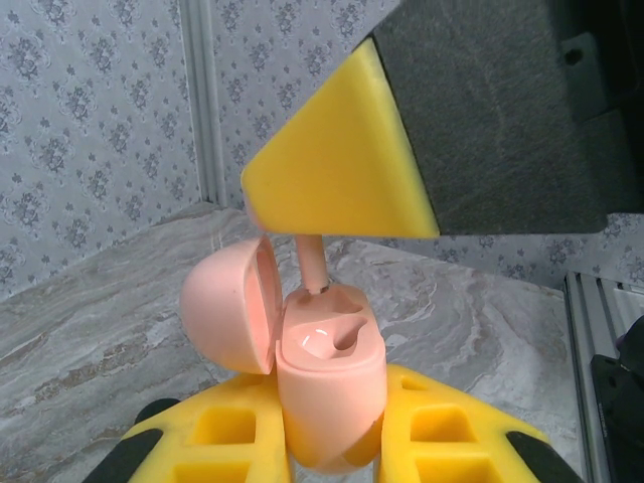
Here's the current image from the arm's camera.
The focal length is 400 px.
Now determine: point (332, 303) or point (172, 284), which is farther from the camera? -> point (172, 284)
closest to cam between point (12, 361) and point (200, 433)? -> point (200, 433)
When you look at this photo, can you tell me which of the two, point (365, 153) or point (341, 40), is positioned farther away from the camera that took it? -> point (341, 40)
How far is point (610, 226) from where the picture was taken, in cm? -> 60.6
